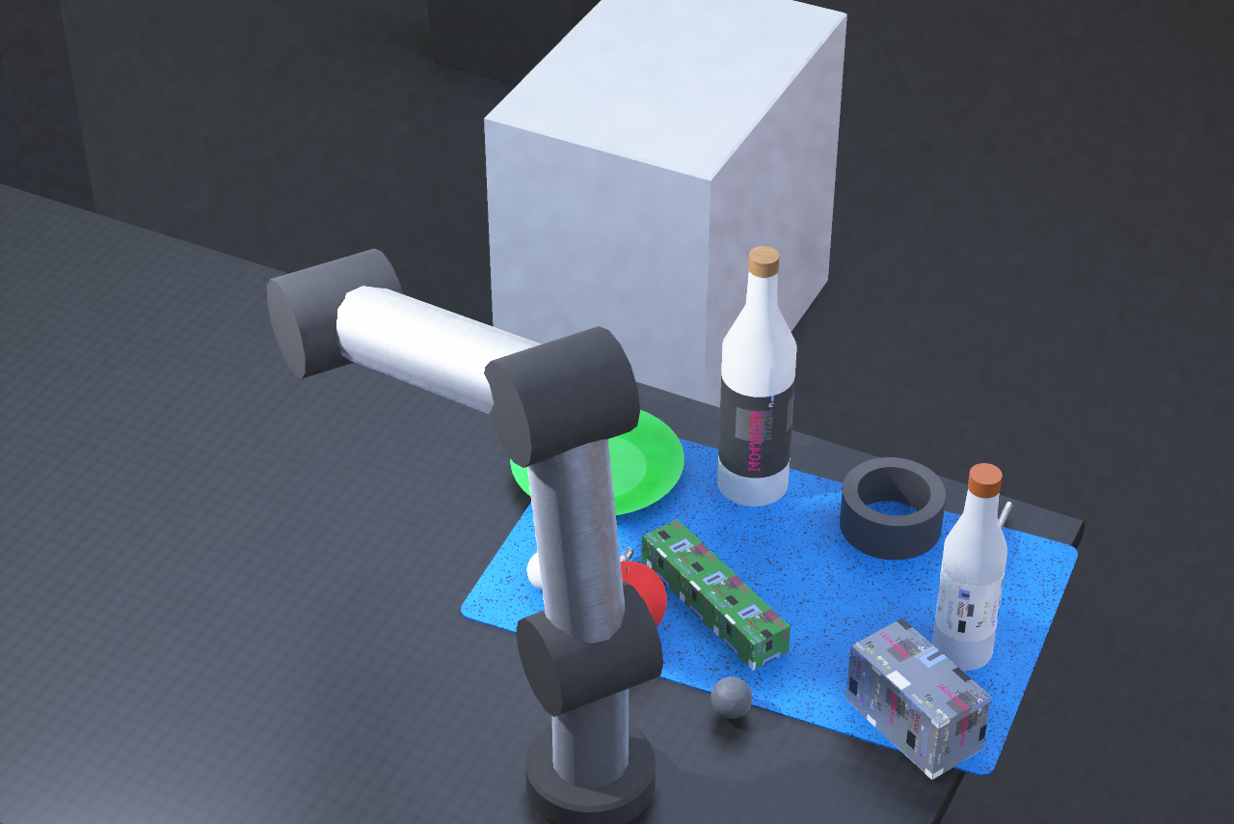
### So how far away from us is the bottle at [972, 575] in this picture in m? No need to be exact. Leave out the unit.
2.2

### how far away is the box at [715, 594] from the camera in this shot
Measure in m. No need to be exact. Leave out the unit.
2.3

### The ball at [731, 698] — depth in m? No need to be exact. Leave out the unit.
2.2

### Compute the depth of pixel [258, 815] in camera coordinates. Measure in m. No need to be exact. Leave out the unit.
2.1

